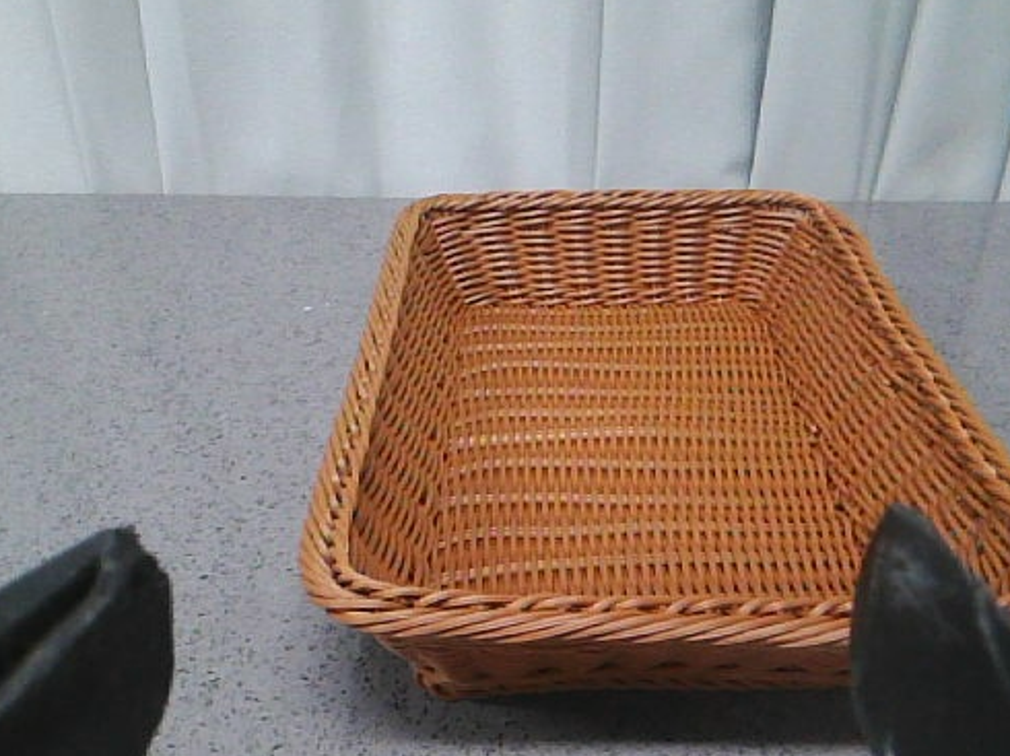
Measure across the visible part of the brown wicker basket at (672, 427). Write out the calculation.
Real size: about 24.4 cm
Edge pixels: (327, 449), (992, 430)
Apparent size = sqrt((992 - 327)^2 + (449 - 430)^2) = 665 px
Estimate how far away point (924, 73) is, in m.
0.710
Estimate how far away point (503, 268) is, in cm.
57.7
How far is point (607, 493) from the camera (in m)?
0.433
